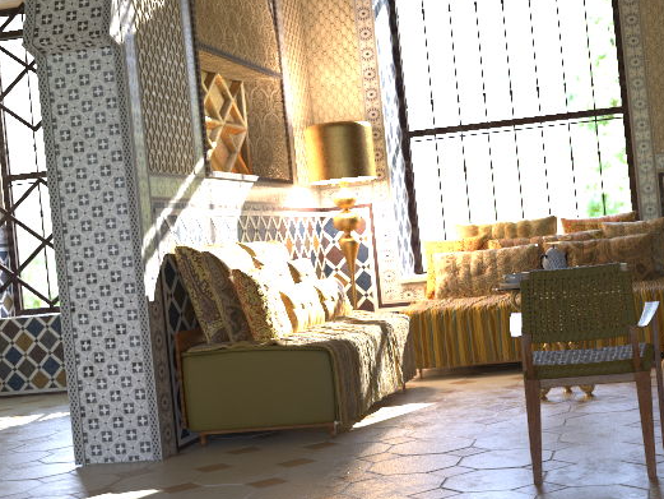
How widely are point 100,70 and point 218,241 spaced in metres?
2.11

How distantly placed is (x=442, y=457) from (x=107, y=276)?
9.61ft

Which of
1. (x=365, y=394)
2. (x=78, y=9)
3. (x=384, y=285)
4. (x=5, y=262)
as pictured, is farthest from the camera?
(x=5, y=262)

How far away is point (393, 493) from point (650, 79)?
738 centimetres

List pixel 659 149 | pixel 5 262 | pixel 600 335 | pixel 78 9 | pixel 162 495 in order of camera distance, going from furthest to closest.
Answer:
pixel 5 262, pixel 659 149, pixel 78 9, pixel 162 495, pixel 600 335

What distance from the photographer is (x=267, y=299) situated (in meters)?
8.99

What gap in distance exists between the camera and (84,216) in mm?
8678

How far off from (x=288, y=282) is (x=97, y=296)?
1952mm

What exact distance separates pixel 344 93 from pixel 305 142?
0.80m

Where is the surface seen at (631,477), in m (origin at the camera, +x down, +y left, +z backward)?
(1.28, -1.68, -6.22)

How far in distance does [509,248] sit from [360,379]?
3.71 m

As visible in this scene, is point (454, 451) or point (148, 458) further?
point (148, 458)

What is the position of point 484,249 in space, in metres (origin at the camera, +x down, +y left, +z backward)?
(0.00, -1.70, -12.49)

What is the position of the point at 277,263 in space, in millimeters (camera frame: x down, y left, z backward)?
(123, 477, -10050)

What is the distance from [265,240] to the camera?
11.3 metres

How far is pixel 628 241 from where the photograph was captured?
11.7 metres

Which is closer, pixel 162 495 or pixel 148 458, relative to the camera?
pixel 162 495

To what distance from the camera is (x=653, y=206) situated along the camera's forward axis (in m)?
12.3

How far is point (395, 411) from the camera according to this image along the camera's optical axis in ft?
31.9

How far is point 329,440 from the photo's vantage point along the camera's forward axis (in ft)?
28.2

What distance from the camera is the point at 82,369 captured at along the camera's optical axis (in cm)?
871

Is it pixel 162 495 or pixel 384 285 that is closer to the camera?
pixel 162 495

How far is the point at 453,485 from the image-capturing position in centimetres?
655
